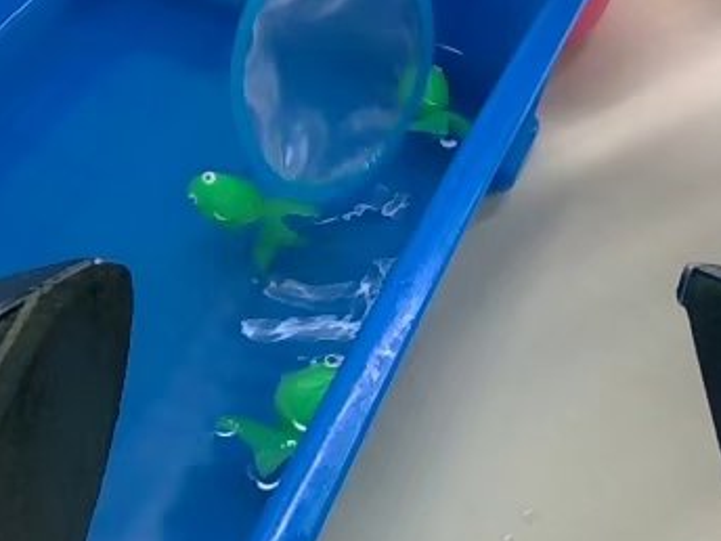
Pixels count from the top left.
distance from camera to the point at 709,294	0.093 meters
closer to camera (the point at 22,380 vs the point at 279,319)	The point at 22,380
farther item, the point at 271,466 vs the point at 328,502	The point at 271,466
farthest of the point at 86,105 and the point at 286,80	The point at 86,105
